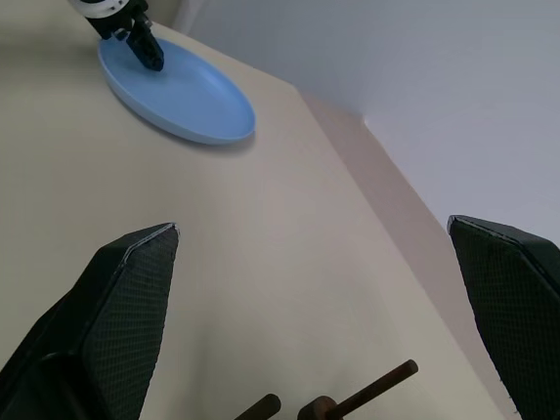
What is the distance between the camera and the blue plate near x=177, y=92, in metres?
0.462 metres
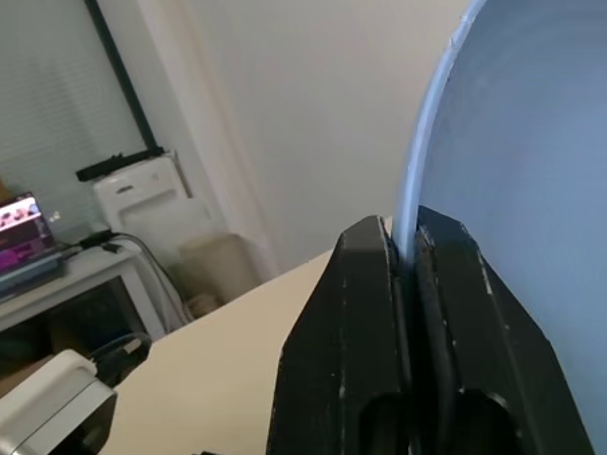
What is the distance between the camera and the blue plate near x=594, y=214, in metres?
0.132 metres
